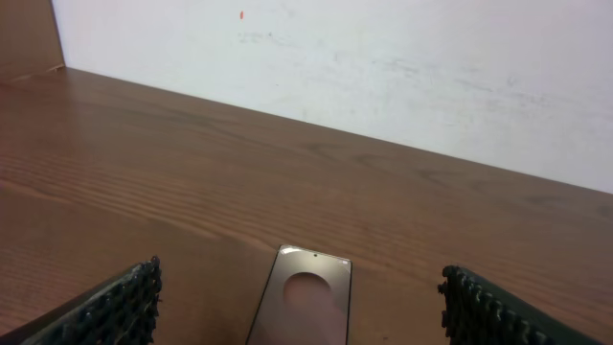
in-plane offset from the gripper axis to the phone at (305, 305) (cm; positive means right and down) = [-0.3, 15.5]
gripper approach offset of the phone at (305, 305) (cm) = 12.5
